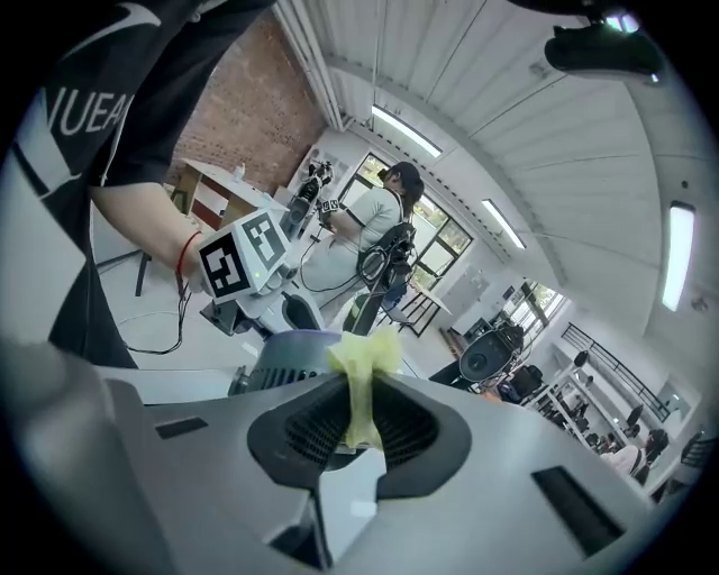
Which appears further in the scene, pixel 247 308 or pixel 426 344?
pixel 426 344

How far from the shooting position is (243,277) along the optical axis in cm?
13.2

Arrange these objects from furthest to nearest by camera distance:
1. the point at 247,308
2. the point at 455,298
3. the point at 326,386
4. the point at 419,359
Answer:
the point at 455,298 → the point at 419,359 → the point at 247,308 → the point at 326,386

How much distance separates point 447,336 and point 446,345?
46.9 cm

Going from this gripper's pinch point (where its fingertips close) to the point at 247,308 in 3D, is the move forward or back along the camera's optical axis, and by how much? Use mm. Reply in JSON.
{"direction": "forward", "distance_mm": 44}

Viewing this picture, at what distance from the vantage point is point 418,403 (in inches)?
2.98

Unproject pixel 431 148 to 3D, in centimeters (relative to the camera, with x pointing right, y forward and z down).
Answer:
(97.0, 190.1, -198.1)

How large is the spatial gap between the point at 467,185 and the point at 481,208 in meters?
0.678

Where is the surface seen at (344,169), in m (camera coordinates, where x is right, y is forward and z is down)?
(-0.427, 3.372, -2.720)

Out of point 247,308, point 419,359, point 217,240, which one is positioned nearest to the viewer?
point 217,240

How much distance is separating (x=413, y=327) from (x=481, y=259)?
8.647 feet

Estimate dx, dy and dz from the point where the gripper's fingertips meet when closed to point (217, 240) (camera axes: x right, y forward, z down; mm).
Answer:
(-123, 15, -96)

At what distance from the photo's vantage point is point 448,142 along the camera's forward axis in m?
1.962

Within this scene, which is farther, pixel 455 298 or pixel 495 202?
pixel 455 298

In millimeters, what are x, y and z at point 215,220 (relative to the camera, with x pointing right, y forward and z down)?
(-1379, 1224, -637)

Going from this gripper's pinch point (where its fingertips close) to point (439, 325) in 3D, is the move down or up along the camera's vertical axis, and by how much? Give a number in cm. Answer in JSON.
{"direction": "down", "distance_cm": 90.1}

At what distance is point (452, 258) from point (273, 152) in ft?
15.675

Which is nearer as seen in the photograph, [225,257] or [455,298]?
[225,257]

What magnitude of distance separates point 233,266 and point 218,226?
1742 mm

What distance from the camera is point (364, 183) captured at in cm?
363.5

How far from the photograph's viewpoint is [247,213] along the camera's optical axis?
1179 mm

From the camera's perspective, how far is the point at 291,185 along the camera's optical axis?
3349mm

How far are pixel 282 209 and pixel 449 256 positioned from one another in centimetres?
423.8

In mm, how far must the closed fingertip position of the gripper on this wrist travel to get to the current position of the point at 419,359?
2664

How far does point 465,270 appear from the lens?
368.1 cm

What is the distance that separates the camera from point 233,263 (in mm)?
127

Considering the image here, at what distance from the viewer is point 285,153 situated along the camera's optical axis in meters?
2.583
